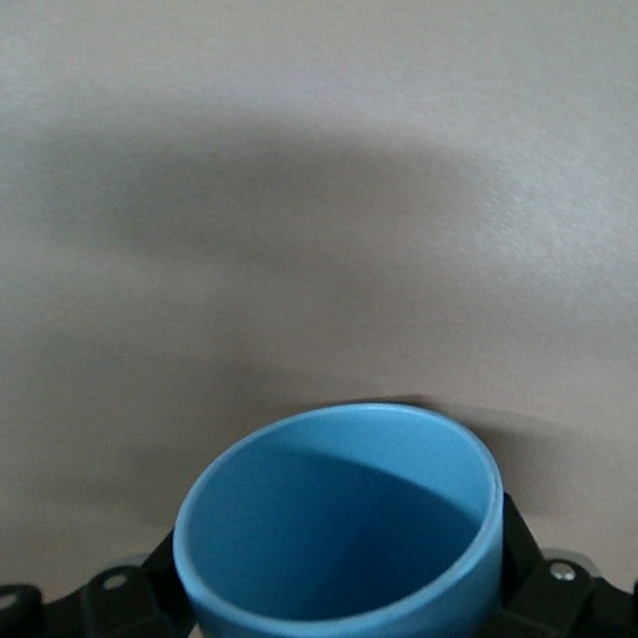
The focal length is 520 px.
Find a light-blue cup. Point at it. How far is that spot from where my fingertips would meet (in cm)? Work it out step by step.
Where the fingertips would meet: pixel (357, 508), depth ≈ 16.4 cm
Light-blue cup: pixel (348, 521), depth ≈ 15.3 cm
Ahead = object depth − fingertip depth = 15.3 − 16.4 = -1.1 cm
Right of the fingertips ≈ -0.2 cm
Down from the fingertips ≈ 0.0 cm
Distance = √(ahead² + right² + down²) = √((-1.1)² + (-0.2)² + 0.0²) = 1.1 cm
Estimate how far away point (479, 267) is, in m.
0.15
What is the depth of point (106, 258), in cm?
14.6
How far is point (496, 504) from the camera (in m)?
0.11
